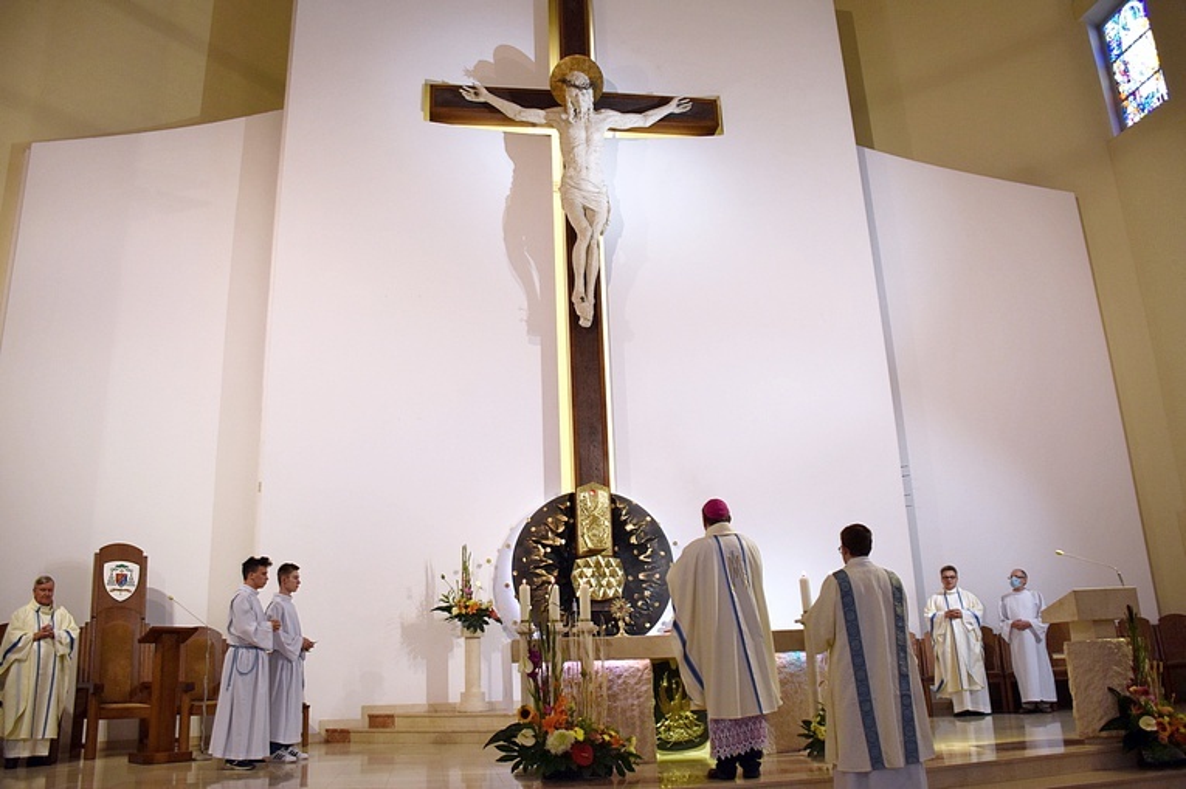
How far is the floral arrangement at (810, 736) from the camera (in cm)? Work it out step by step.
Opposite edges: (821, 705), (821, 760)
Real span ≈ 28.0 cm
Span in pixels = 760 - 705 = 55 px
Focal length ≈ 1010 px
Depth = focal length · real span / span in pixels = 1010 · 28.0 / 55 = 514.2 cm
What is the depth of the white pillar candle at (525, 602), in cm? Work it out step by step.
Opposite edges: (524, 580), (525, 623)
Real span ≈ 23.6 cm
Span in pixels = √((525 - 524)² + (623 - 580)²) = 43 px
Depth = focal length · real span / span in pixels = 1010 · 23.6 / 43 = 554.3 cm
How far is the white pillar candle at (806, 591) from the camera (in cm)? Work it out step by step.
Opposite edges: (802, 573), (807, 611)
Real span ≈ 20.0 cm
Span in pixels = √((807 - 802)² + (611 - 573)²) = 38 px
Depth = focal length · real span / span in pixels = 1010 · 20.0 / 38 = 531.6 cm
